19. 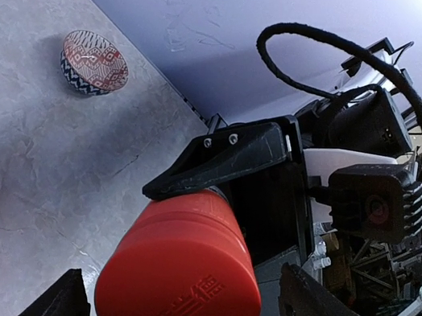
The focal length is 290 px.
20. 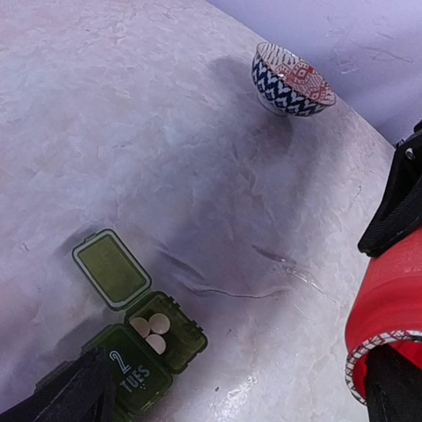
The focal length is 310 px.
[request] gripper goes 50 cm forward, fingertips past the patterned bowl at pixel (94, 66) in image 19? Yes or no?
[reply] yes
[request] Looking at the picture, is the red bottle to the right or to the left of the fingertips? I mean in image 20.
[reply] right
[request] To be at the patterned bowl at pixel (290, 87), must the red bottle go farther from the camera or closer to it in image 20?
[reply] farther
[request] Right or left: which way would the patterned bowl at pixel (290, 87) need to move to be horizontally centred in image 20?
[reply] left
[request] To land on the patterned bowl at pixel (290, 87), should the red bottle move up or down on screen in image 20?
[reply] up
